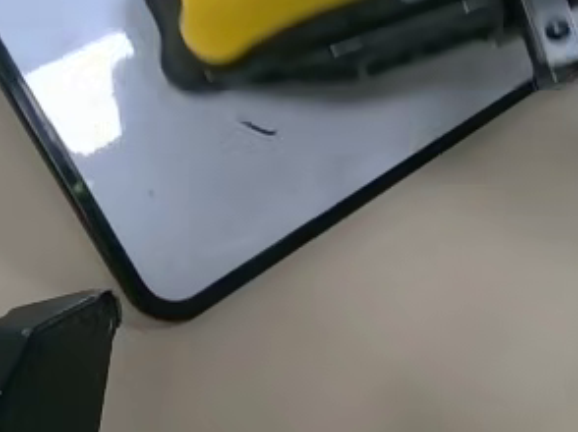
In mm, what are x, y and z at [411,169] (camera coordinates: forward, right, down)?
(236, 38, -14)

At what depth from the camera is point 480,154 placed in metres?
0.256

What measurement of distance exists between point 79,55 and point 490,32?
0.359ft

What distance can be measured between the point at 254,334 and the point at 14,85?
3.35 inches

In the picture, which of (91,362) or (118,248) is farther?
(118,248)

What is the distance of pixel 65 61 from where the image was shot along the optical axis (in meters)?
0.192

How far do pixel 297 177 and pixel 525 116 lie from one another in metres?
0.100

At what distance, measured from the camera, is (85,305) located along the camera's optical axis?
93mm

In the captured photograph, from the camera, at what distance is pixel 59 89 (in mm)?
190

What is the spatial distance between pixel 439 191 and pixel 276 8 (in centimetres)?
8.1

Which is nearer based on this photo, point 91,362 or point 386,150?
point 91,362

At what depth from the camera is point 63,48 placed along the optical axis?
0.192 meters

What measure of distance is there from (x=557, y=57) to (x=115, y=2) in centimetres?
11.3

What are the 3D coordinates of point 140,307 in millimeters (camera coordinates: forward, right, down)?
(191, -36, 23)

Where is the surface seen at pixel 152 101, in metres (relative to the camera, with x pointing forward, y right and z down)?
(0.200, -0.035, -0.029)

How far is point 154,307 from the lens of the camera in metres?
0.191

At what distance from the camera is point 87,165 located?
0.189 metres

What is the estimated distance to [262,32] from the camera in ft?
0.648

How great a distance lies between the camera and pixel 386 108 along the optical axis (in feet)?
0.764

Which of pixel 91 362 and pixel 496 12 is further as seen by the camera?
pixel 496 12

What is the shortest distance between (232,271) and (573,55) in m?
0.103
